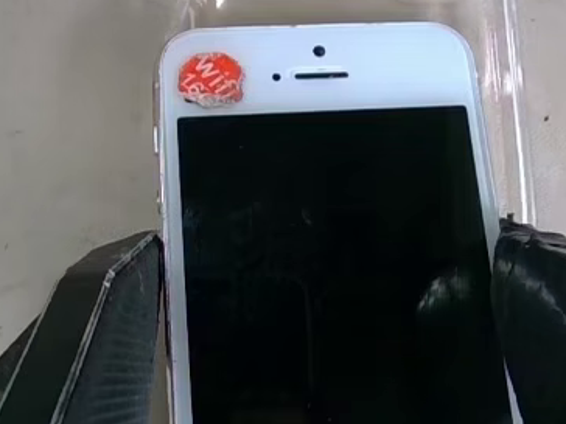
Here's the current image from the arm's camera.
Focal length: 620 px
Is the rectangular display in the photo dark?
Yes, the display is dark.
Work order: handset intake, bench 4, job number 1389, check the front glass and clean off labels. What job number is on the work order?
Job number 1389
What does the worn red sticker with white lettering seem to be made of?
It seems to be made of paper.
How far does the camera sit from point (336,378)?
around 94 mm
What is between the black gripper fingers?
A white smartphone is between the gripper fingers.
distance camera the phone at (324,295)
around 97 mm
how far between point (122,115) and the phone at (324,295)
around 51 mm
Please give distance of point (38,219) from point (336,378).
around 59 mm
